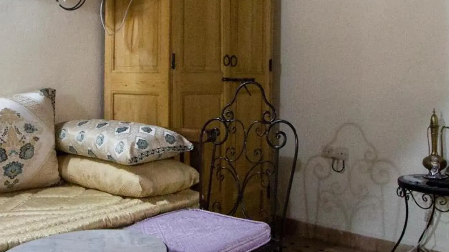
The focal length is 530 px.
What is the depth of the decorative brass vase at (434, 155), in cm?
306.2
